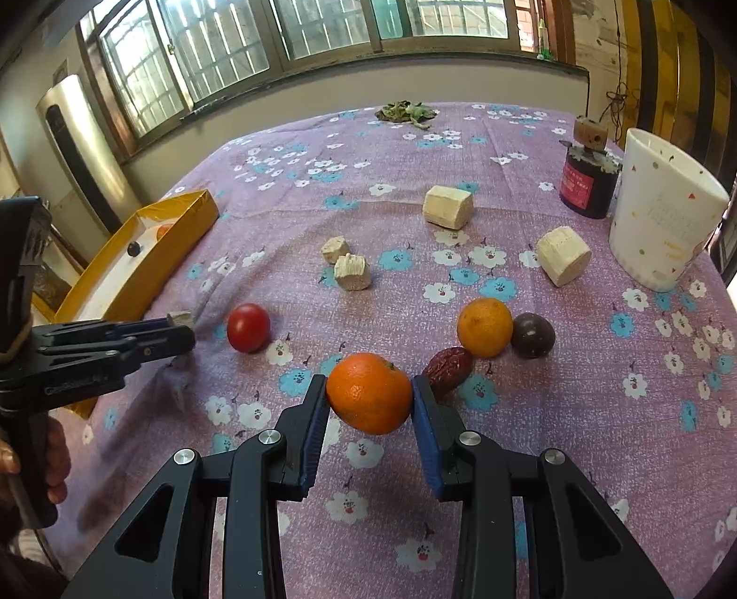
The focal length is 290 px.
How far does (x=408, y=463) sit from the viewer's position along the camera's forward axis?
0.406 ft

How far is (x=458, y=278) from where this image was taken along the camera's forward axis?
19.2cm

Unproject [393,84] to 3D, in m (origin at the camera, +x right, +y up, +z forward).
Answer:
(0.105, 0.902, 0.966)

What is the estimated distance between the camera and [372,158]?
1.147ft

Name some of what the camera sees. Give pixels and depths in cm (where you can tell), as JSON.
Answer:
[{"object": "white cup", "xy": [665, 225]}, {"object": "red date", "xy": [447, 372], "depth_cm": 13.9}, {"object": "dark round fruit", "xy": [533, 334], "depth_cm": 13.3}, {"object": "dark jar", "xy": [586, 187], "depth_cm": 19.3}]

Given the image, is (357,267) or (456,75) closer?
(357,267)

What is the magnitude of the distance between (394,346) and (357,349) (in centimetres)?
2.2

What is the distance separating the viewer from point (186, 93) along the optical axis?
1099 mm

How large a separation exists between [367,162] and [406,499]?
358mm

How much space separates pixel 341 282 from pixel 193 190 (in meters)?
0.442

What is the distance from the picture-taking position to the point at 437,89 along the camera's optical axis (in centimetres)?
94.3

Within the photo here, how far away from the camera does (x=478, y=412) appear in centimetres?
13.3

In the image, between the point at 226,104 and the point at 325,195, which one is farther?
the point at 226,104

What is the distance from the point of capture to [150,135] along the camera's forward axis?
4.268 feet

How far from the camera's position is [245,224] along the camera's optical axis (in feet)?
0.976

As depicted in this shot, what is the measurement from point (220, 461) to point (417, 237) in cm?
20.6

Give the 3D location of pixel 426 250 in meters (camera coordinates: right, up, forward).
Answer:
(0.044, 0.038, 0.216)

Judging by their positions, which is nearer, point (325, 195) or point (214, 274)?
point (214, 274)
